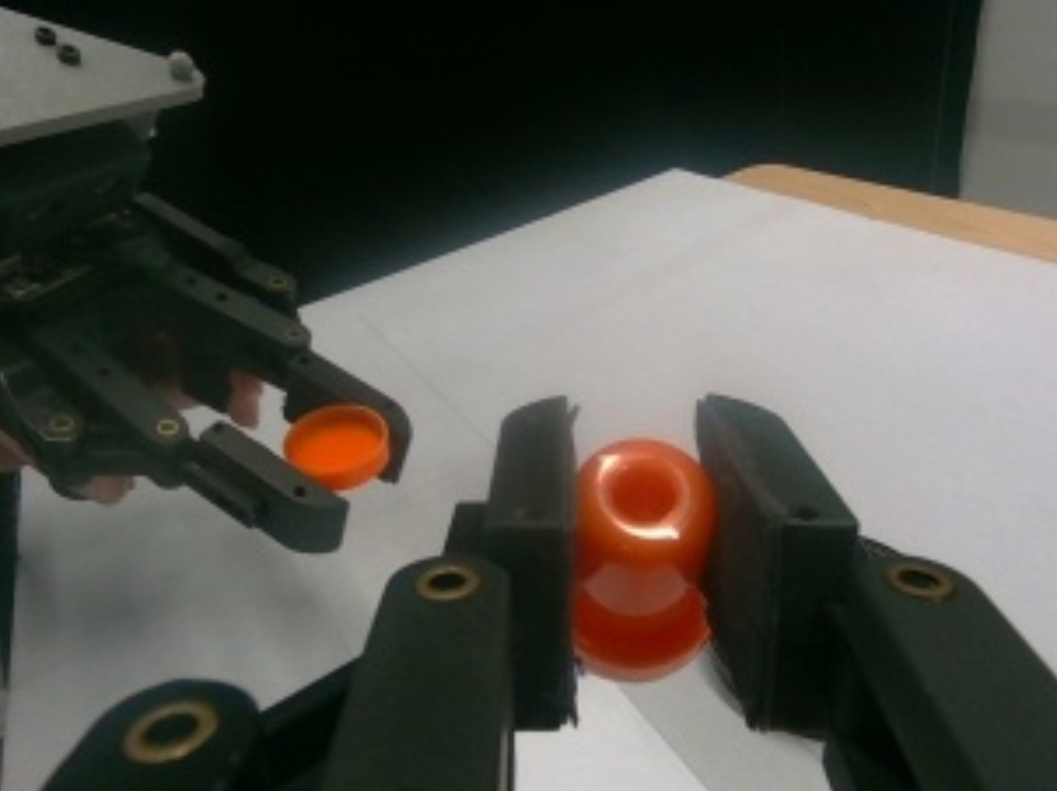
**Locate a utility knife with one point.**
I'd need a view that shows the utility knife, and this one doesn't.

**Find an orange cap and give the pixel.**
(x=341, y=442)

